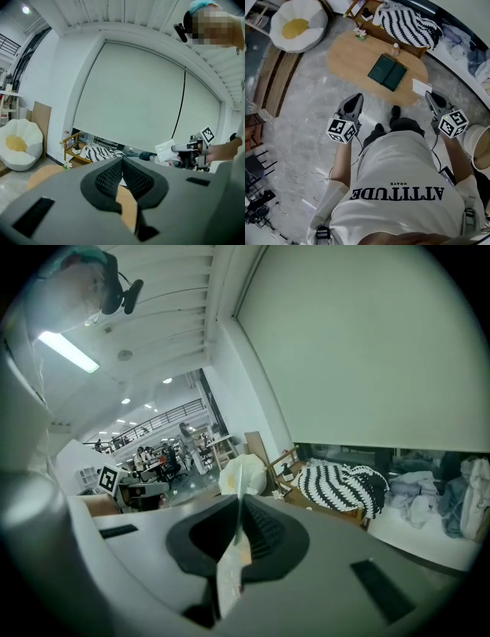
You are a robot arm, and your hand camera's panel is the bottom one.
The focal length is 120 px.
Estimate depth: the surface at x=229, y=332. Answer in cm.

Approx. 113.7cm

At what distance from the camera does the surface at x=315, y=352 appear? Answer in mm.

Approx. 629mm

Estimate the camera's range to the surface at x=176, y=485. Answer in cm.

Approx. 293.2cm

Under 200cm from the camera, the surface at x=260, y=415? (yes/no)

Yes

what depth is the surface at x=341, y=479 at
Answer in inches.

Approx. 20.3in

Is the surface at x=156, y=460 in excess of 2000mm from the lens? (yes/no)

Yes

